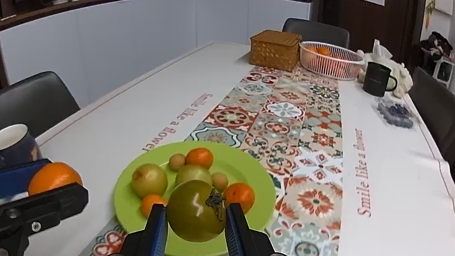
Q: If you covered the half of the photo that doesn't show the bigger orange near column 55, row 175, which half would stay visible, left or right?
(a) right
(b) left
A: b
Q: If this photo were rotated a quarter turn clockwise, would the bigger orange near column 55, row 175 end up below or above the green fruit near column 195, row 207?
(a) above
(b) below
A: a
